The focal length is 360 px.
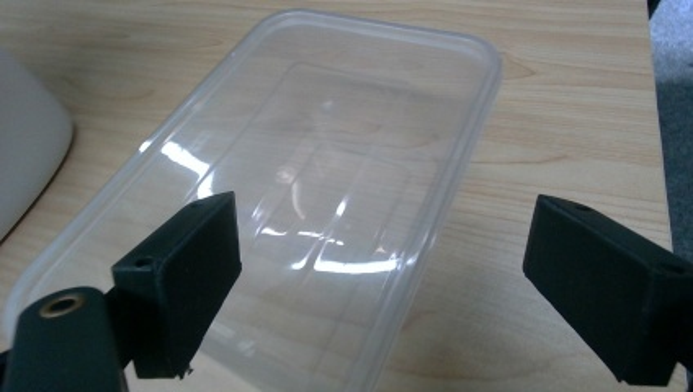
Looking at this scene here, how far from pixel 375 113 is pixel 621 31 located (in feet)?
0.541

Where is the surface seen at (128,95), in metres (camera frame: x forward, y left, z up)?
(0.267, 0.164, 0.076)

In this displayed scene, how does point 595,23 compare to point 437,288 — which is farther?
point 595,23

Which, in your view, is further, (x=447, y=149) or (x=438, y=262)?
(x=447, y=149)

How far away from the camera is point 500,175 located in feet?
0.598

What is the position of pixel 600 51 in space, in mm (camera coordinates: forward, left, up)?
(217, -157, 89)

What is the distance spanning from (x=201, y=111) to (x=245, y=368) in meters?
0.170

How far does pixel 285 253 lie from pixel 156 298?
0.374 feet

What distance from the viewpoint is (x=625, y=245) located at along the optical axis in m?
0.069

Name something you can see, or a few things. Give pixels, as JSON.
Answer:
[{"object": "clear plastic container", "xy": [327, 178]}]

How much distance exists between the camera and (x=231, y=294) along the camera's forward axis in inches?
6.71

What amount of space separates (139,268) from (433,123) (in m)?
0.177

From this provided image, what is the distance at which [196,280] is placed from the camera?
75 mm

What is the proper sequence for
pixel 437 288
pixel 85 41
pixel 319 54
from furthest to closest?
pixel 85 41, pixel 319 54, pixel 437 288

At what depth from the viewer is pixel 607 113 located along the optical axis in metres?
0.192

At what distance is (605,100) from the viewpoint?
197 millimetres

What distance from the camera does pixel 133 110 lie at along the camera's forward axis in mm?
256

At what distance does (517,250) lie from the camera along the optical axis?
0.161 meters
